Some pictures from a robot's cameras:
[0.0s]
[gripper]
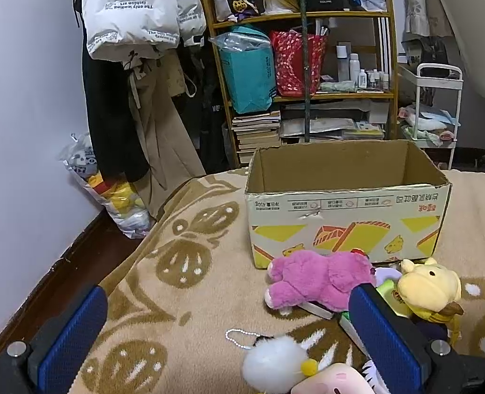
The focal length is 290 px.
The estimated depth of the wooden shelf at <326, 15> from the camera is 864 mm.
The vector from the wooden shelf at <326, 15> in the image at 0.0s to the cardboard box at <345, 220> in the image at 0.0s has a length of 892 mm.
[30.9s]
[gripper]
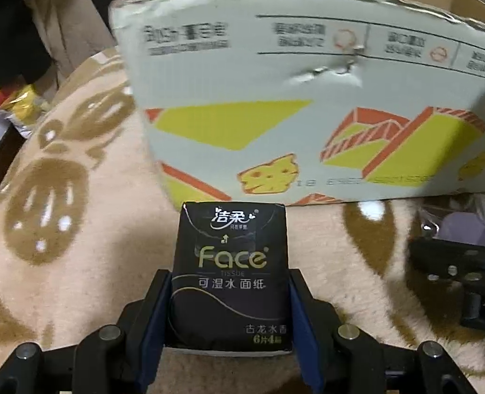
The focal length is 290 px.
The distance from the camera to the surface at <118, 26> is 72 mm.
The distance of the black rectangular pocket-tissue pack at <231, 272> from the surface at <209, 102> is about 63 mm.
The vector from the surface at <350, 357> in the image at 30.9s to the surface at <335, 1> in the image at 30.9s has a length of 99 mm.
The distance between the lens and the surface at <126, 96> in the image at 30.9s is 243 mm.
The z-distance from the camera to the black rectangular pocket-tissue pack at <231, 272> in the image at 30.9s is 107 mm.
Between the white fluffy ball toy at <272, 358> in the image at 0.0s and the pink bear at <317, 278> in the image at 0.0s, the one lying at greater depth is the pink bear.
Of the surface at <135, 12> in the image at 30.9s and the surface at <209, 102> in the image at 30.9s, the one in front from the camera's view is the surface at <135, 12> in the image at 30.9s.
